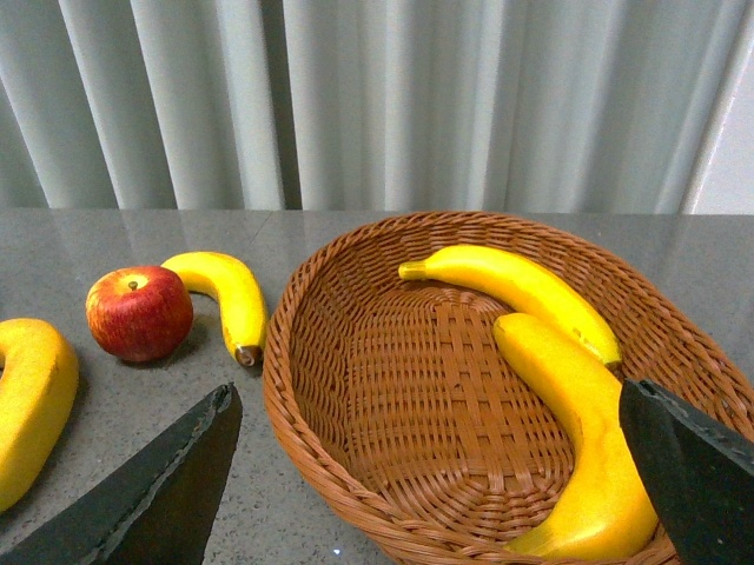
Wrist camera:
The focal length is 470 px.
Where's the apple seen at (139, 308) relative to the claw, left or right?
left

Is the banana basket seen at (398, 411) within a radius of 10 centimeters around the gripper fingertips? Write 1 for yes and 0 for no.
0

Give the along-axis distance from the fingertip plane to the apple seen at (139, 308). A rough figure will do.
20 centimeters

